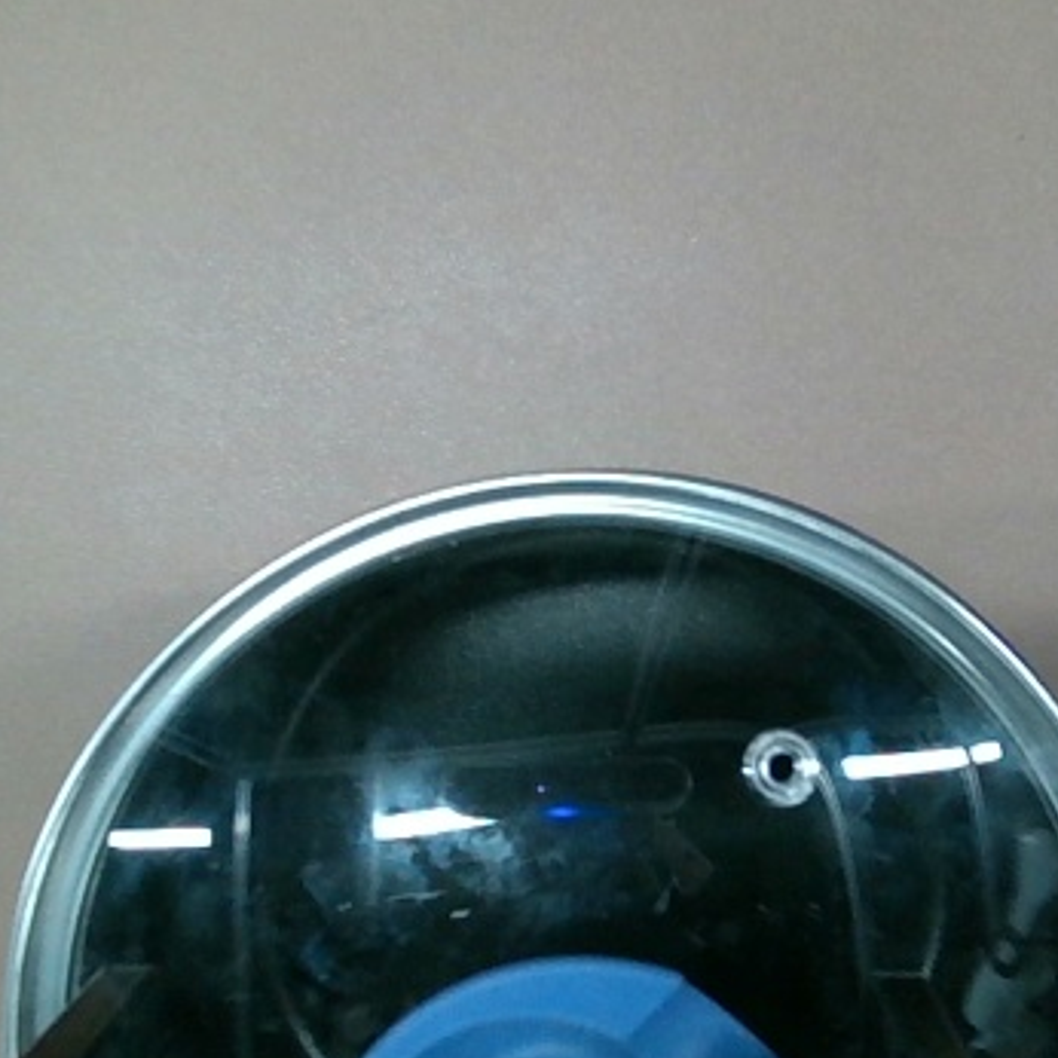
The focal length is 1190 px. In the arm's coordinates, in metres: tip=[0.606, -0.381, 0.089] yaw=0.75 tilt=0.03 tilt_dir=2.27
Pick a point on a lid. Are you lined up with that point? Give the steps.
Lid: pixel (655, 720)
Going straight down, the gripper lands at: (519, 996)
Gap right in the picture ≈ 0.020 m
Gap up in the picture ≈ 0.036 m
Picture right, in the arm's axes = (cos(yaw), sin(yaw)) = (cos(0.75), sin(0.75)) = (0.732, 0.682)
Picture up, in the arm's axes = (-sin(yaw), cos(yaw)) = (-0.682, 0.732)
Move = gap right * picture right + gap up * picture up = 0.020 * (0.732, 0.682) + 0.036 * (-0.682, 0.732) = (-0.010, 0.040) m
New position = tip + move = (0.606, -0.381) + (-0.010, 0.040) = (0.596, -0.341) m
Distance to move = sqrt((-0.010)^2 + 0.040^2) = 0.041 m
Lined up (within 0.02 m)? 0.041 >= 0.02, so no
